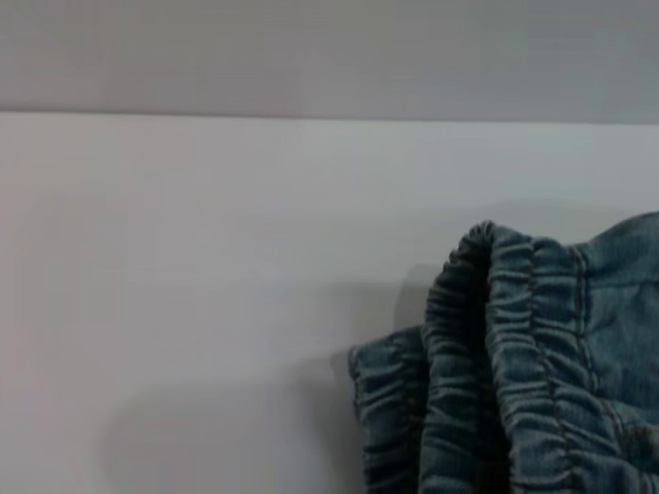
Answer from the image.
What's the range from the camera to the spot at pixel (212, 296) (m)?
The spot at pixel (212, 296) has a depth from the camera of 0.271 metres.
Depth estimate for the spot at pixel (466, 39), please. Measure in m.
The spot at pixel (466, 39) appears at a camera distance of 0.324 metres.
Please tell me the depth of the spot at pixel (40, 197) as seen from the camera. Measure in m.
Measured from the camera, the spot at pixel (40, 197) is 0.291 metres away.
How distant is the spot at pixel (40, 197) from the spot at pixel (466, 39) (m)?
The actual distance between the spot at pixel (466, 39) and the spot at pixel (40, 197) is close to 0.222 metres.
Give an estimate of the distance between the spot at pixel (161, 118) and the spot at pixel (321, 312). Measure in m.
distance from the spot at pixel (161, 118) to the spot at pixel (321, 312) is roughly 0.142 metres
is the camera less than 0.5 metres away from the spot at pixel (508, 23)
Yes.
